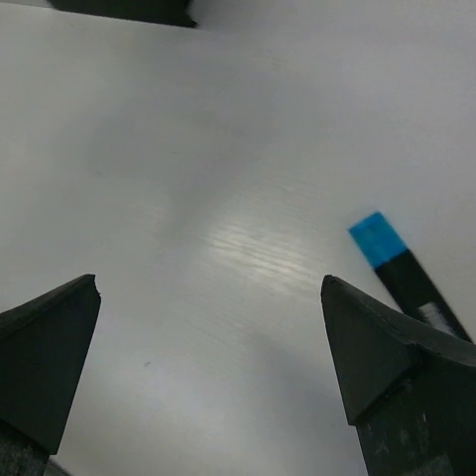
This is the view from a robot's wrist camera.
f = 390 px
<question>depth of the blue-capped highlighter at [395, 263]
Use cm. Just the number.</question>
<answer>25.1</answer>
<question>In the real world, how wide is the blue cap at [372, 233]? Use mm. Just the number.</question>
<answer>24</answer>
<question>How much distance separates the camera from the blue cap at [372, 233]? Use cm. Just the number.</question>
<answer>26.1</answer>
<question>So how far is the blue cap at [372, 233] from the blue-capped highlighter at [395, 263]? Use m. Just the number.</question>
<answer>0.025</answer>
